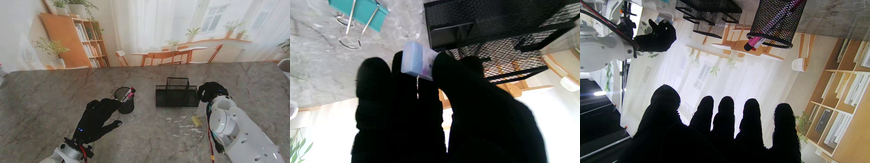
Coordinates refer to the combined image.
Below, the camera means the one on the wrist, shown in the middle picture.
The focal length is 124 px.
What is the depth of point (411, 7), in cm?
14.9
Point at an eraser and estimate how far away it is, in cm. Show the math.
Location: (417, 59)
Opposite edges: (414, 76), (423, 45)
Apparent span = sqrt((423 - 414)^2 + (76 - 45)^2) = 32 px
Physical span ≈ 2.2 cm
Depth = focal length * physical span / apparent span = 124 * 2.2 / 32 = 8.5 cm
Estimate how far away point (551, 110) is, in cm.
33.5
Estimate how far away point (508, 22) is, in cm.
17.7
